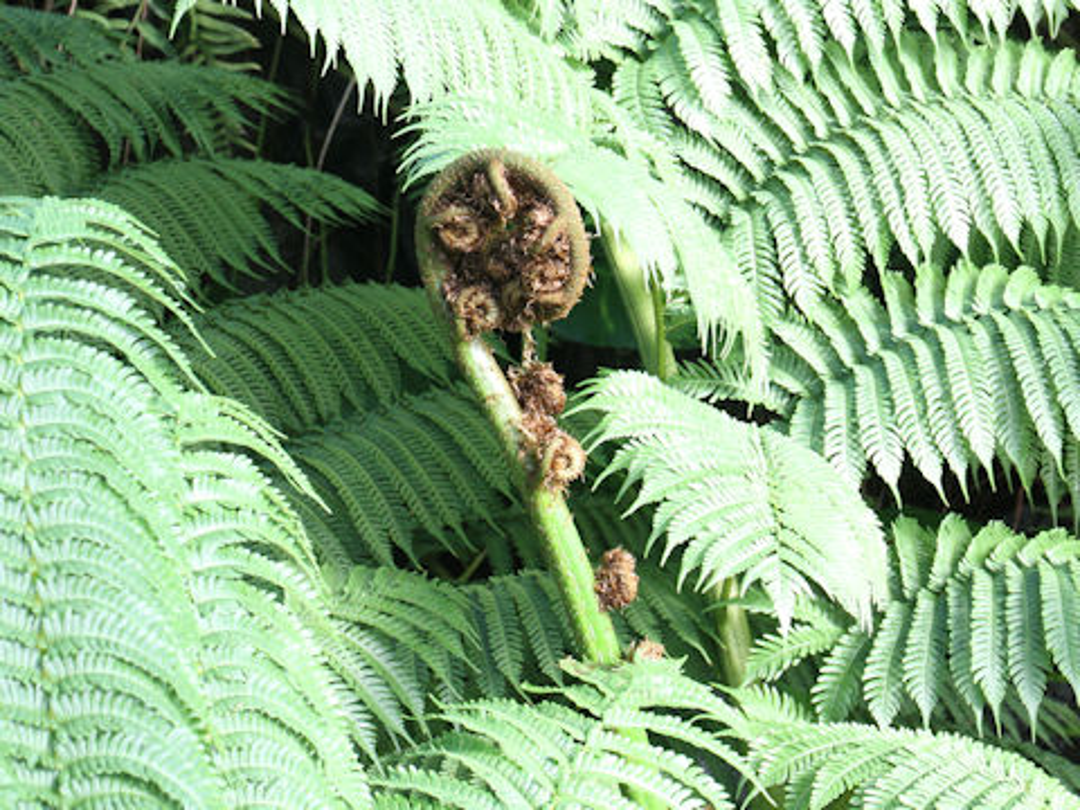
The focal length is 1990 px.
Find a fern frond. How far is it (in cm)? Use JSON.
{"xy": [601, 199], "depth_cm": 118.7}
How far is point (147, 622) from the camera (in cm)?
95.9
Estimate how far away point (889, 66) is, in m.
1.516
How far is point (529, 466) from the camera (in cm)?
122.1
